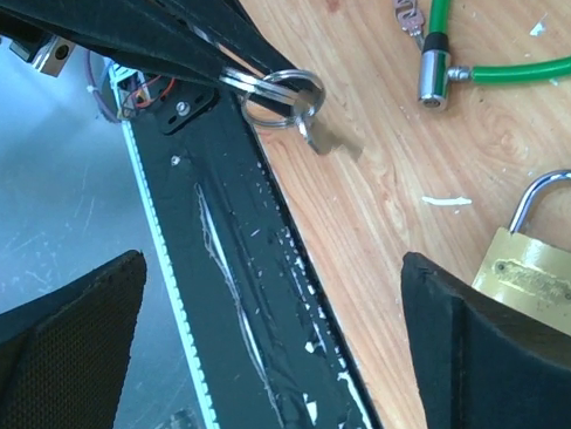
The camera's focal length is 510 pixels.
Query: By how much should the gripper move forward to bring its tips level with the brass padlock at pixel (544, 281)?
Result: 7 centimeters
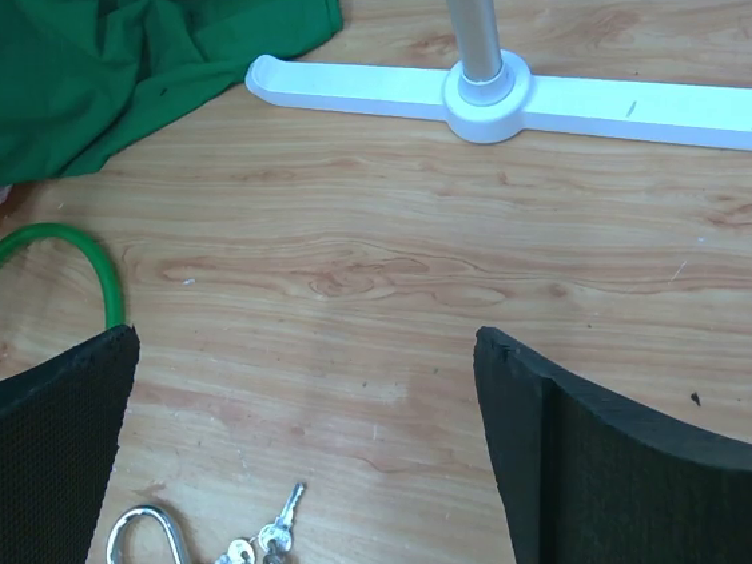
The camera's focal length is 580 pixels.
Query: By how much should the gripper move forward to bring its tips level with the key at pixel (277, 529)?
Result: 2 centimeters
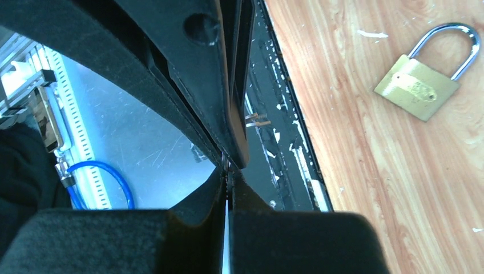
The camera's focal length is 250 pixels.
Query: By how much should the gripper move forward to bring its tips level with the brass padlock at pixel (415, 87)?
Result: 14 centimeters
